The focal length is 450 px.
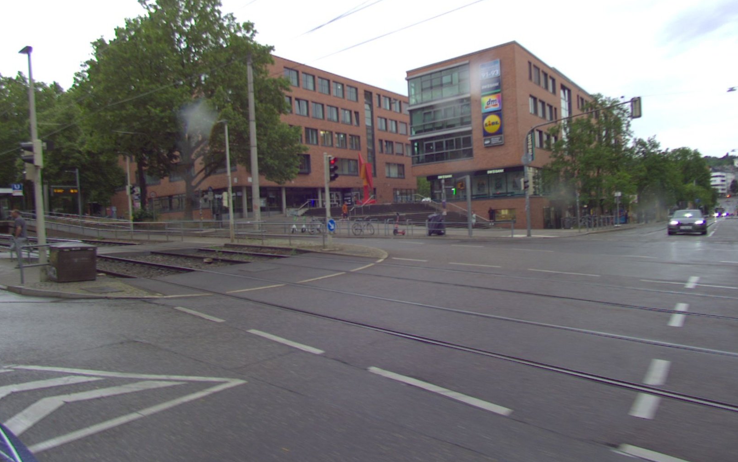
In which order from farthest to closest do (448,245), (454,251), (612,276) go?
(448,245) > (454,251) > (612,276)

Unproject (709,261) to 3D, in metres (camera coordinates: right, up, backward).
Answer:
(8.74, -0.75, -11.65)

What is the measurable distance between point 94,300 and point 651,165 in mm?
71477

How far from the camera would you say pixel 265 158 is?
3311 cm

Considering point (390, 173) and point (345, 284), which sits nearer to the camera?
point (345, 284)

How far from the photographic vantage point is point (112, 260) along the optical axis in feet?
55.2

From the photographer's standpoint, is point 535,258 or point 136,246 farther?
point 136,246

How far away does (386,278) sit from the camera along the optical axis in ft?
31.6

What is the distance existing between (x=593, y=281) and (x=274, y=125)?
101 feet

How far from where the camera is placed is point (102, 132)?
3099cm

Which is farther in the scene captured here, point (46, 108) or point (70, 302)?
point (46, 108)

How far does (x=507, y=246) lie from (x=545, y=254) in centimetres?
356

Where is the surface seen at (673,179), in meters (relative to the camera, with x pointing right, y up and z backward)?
(53.69, 8.74, -79.60)

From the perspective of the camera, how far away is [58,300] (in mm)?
8228

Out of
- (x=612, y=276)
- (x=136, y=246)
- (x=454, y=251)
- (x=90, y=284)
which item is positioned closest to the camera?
(x=612, y=276)

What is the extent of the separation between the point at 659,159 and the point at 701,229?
46.7 m

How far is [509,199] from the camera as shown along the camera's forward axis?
1762 inches

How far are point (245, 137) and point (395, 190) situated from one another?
1536 inches

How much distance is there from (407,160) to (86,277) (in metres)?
63.9

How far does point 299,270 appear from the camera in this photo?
37.3 feet

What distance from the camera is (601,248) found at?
52.4 feet

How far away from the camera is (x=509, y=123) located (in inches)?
1673

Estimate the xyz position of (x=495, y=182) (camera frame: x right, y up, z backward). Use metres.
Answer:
(12.89, 4.79, -46.25)
